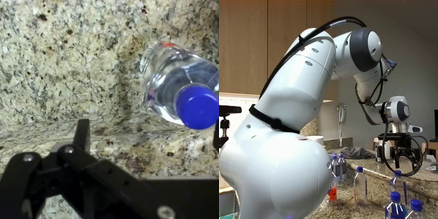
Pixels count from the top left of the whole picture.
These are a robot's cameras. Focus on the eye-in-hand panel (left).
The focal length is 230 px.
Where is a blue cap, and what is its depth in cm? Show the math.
Pixel: (199, 107)
Edge pixels: (181, 90), (213, 124)
Size in pixels = √((213 - 181)² + (124 - 90)²) = 47 px
True size ≈ 3.3 cm
Depth = focal length · true size / size in pixels = 230 · 3.3 / 47 = 16.1 cm
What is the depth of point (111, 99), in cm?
35.8
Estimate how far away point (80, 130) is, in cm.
13.7
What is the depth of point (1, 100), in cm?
37.4
